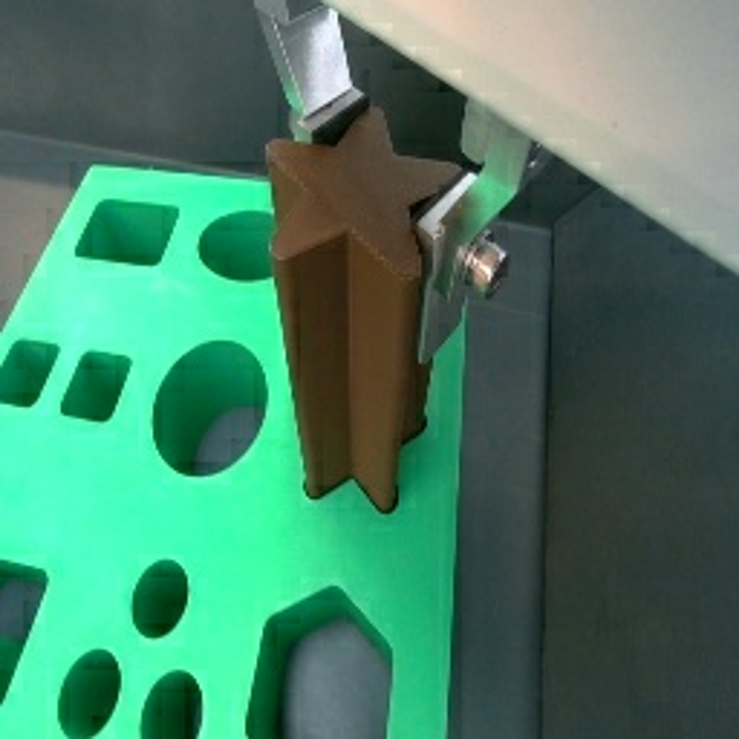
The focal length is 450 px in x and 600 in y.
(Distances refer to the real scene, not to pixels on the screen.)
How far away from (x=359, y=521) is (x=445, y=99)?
0.20 meters

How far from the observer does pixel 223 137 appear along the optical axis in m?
0.33

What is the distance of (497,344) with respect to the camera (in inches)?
10.67

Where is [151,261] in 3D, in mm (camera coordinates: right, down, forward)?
(-134, -52, 287)

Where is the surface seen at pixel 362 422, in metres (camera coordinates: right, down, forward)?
(0.000, 0.014, 0.155)

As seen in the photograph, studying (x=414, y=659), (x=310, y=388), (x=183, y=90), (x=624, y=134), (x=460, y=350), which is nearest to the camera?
(x=624, y=134)

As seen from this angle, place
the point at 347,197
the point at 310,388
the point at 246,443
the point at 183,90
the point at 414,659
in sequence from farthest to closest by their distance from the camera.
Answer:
the point at 183,90
the point at 246,443
the point at 414,659
the point at 310,388
the point at 347,197

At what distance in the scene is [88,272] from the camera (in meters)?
0.24

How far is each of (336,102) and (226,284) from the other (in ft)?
0.40

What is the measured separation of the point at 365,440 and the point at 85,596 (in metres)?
0.12

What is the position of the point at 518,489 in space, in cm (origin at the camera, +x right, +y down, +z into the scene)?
(8.2, 4.7, 23.5)

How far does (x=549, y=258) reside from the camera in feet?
0.97

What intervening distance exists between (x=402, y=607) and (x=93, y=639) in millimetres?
116

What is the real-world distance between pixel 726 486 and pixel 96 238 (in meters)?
0.32

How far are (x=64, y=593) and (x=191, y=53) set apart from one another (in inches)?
9.88

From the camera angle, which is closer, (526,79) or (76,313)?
(526,79)

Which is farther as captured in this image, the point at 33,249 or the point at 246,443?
the point at 33,249

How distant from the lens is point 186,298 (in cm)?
22.9

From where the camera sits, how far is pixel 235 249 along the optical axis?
0.876 feet

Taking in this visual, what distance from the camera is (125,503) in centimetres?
18.7

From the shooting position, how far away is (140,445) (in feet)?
0.65

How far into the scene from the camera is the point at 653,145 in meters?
0.06

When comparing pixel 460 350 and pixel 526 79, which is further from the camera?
pixel 460 350
